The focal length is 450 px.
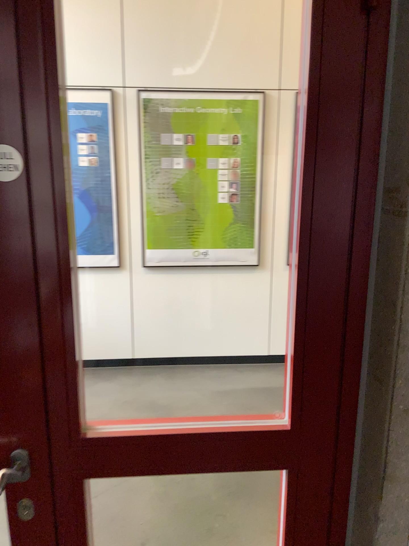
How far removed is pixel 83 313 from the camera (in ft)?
11.7

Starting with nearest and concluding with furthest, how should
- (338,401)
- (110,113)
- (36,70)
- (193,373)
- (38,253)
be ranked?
(36,70), (38,253), (338,401), (110,113), (193,373)

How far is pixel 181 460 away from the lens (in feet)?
2.91

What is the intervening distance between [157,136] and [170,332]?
153 centimetres

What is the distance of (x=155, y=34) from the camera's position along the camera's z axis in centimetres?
320

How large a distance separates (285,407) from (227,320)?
2.79 metres

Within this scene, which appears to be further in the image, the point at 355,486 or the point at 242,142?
the point at 242,142

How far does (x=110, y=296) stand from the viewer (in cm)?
356

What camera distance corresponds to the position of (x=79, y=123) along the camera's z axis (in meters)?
3.30

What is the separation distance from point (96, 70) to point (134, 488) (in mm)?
2732

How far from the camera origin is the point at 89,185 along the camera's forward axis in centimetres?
347

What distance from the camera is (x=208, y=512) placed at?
2145 millimetres

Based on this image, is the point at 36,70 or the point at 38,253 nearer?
the point at 36,70

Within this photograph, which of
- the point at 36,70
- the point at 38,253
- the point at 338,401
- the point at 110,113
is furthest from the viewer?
the point at 110,113

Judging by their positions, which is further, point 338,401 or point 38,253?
point 338,401

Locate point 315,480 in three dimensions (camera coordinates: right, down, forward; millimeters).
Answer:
(227, 433, 924)

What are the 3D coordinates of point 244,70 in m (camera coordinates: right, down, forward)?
(0.30, -1.42, 3.29)

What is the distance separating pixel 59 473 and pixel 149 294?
2.53 m

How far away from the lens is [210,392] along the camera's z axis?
3.29 m

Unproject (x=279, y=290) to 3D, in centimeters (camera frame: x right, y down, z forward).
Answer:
(62, 19, 373)

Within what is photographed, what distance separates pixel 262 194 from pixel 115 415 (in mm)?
1924

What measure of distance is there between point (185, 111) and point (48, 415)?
2834 millimetres

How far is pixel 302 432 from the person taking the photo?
2.94 ft
